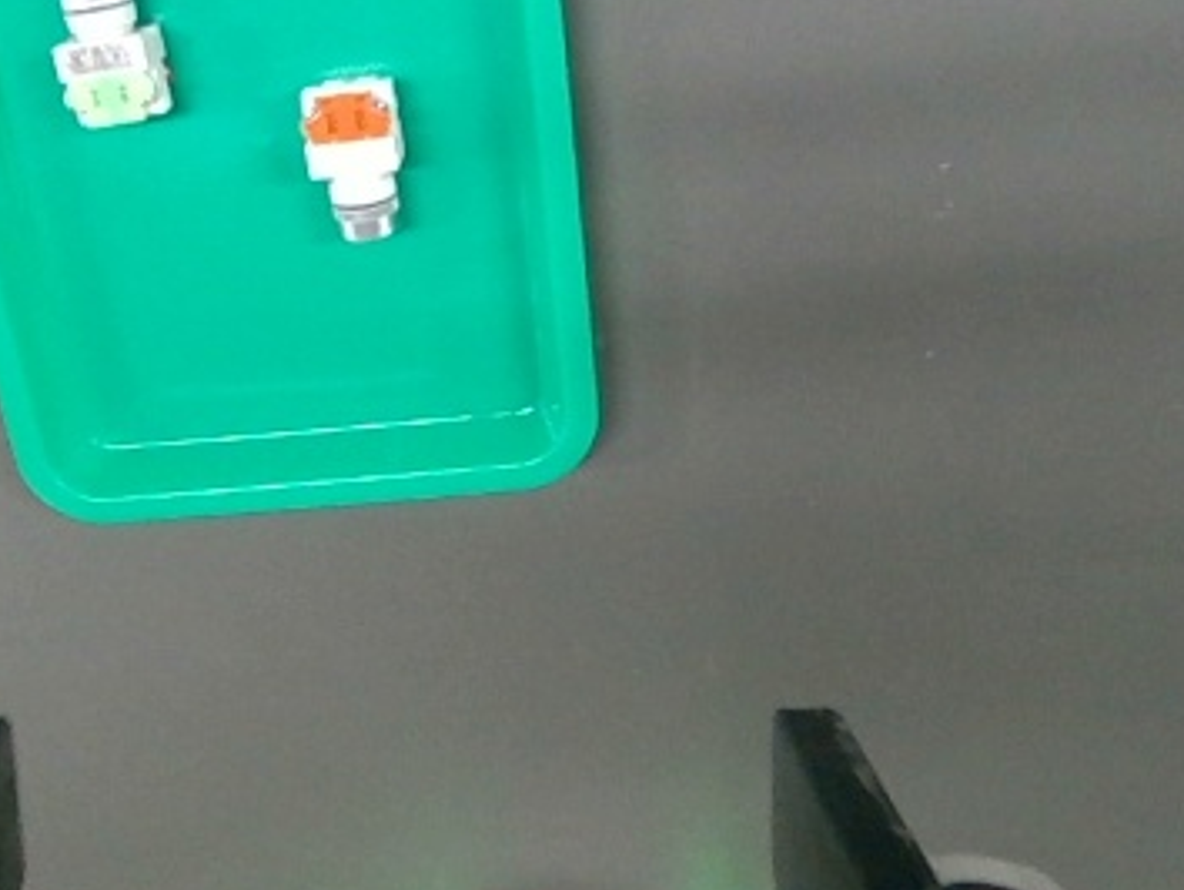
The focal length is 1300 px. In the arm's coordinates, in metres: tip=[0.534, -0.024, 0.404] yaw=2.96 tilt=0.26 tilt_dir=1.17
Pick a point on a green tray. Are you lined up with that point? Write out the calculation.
Green tray: at (275, 363)
Spot straight below the gripper: (510, 129)
Error right in the picture ≈ -0.109 m
Error up in the picture ≈ -0.109 m
Picture right, in the arm's axes = (cos(yaw), sin(yaw)) = (cos(2.96), sin(2.96)) = (-0.984, 0.181)
Picture up, in the arm's axes = (-sin(yaw), cos(yaw)) = (-0.181, -0.984)
Move = error right × picture right + error up × picture up = -0.109 × (-0.984, 0.181) + (-0.109) × (-0.181, -0.984) = (0.127, 0.088) m
Target = tip + move = (0.534, -0.024) + (0.127, 0.088) = (0.661, 0.064) m
Length of the move = √(0.127² + 0.088²) = 0.155 m
Lined up (within 0.02 m)? 0.155 ≥ 0.02, so no
